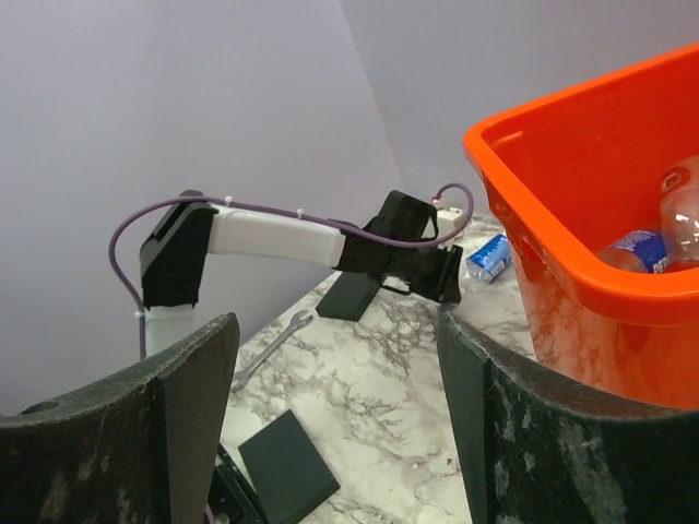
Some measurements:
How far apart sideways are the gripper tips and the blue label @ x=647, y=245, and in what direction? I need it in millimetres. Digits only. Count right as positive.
+273
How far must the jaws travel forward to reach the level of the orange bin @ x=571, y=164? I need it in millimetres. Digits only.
280
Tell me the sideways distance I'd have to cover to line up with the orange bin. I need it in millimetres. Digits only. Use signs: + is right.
+233
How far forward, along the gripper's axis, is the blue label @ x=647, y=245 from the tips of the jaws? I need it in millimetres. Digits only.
179
